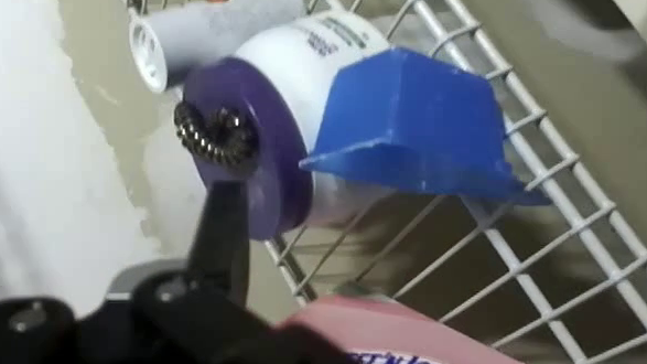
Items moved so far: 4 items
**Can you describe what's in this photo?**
A dark gripper reaches toward a white wire rack holding a white container with a purple lid, a blue plastic piece and a white tube-like item, with a coiled metal object by the lid and a pink package below.

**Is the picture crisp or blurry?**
Somewhat blurry

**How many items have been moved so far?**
4 items

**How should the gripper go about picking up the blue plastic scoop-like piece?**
Grip it gently by a thin edge and lift it slowly so the items beside it aren't knocked over.

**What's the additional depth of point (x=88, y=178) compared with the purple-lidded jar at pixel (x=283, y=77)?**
~0.263 m

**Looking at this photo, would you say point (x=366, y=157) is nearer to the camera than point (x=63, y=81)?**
yep

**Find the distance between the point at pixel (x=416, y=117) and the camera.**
~0.322 m

